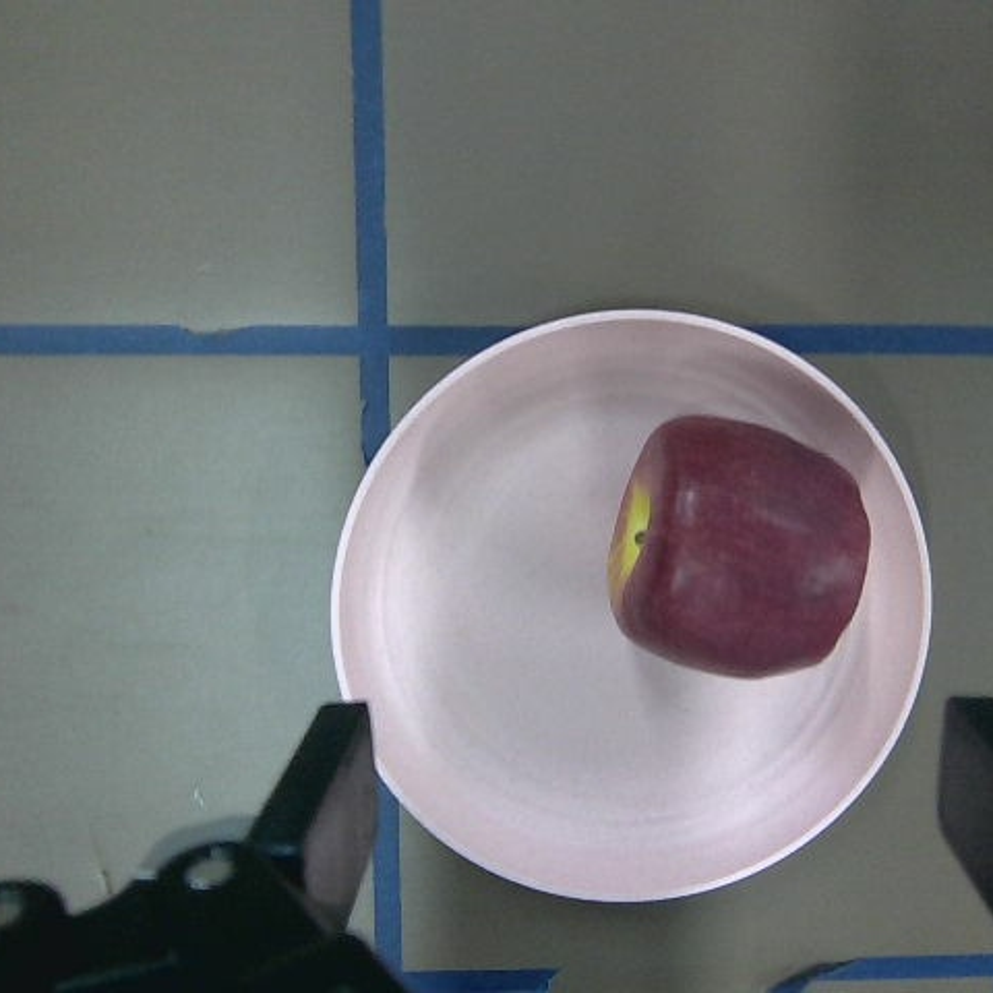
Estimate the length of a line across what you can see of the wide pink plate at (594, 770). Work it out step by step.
True size ≈ 19.6 cm
Edges: (510, 340), (755, 870)
Apparent size = √((755 - 510)² + (870 - 340)²) = 584 px
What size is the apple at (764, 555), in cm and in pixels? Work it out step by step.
True size ≈ 7.7 cm
Edges: (616, 519), (863, 580)
Apparent size = √((863 - 616)² + (580 - 519)²) = 254 px
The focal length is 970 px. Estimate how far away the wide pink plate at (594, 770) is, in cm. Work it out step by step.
Distance from the camera = focal length × true size / apparent size = 970 × 19.6 / 584 = 32.6 cm
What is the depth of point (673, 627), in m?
0.268
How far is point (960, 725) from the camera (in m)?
0.136
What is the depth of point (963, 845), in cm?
13.6
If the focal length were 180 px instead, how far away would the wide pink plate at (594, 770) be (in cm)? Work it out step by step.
Distance from the camera = focal length × true size / apparent size = 180 × 19.6 / 584 = 6.0 cm
